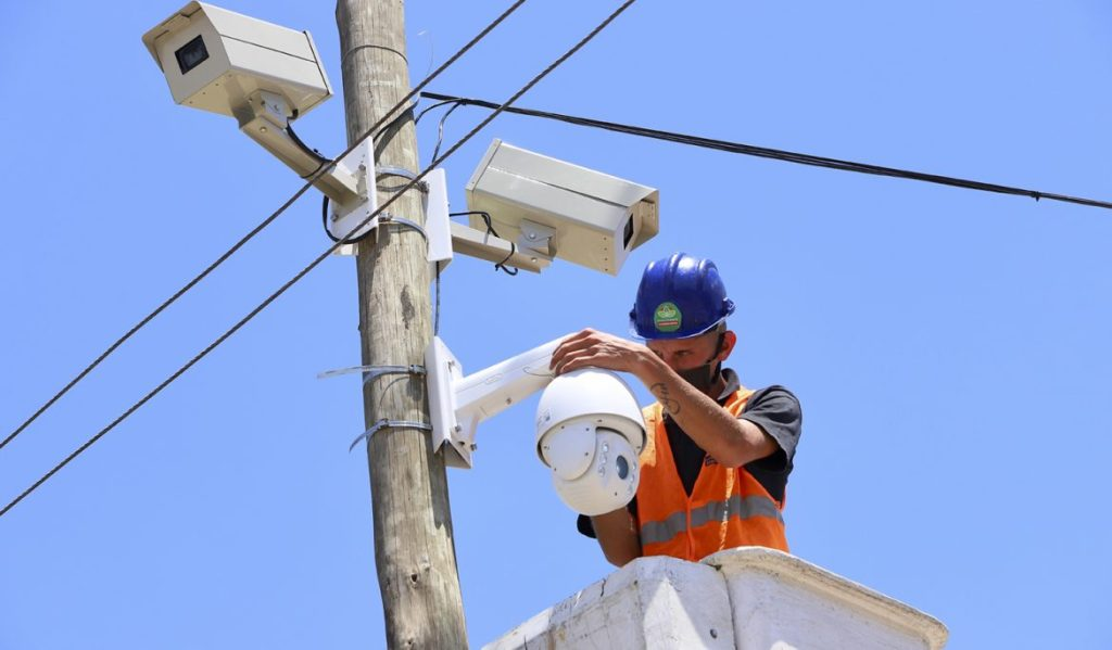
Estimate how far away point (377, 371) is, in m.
11.33
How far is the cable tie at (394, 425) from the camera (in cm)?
1107.5
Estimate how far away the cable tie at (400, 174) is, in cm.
1233.1
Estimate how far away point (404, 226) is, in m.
11.99
